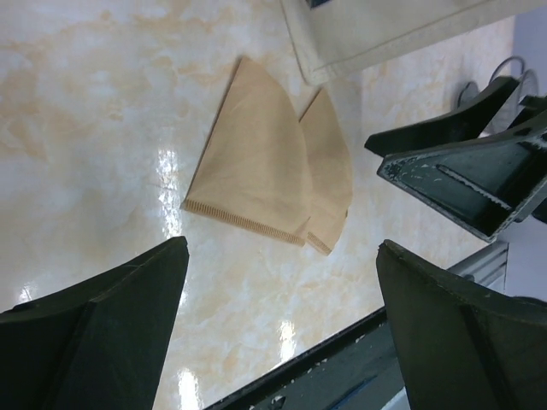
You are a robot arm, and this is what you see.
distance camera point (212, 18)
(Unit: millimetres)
221 mm
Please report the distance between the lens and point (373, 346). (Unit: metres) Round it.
0.40 m
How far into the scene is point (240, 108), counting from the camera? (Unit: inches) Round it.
9 in
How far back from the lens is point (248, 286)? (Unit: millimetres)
267 mm
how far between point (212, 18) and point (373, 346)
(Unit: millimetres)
380 mm
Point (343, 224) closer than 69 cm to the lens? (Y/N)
Y
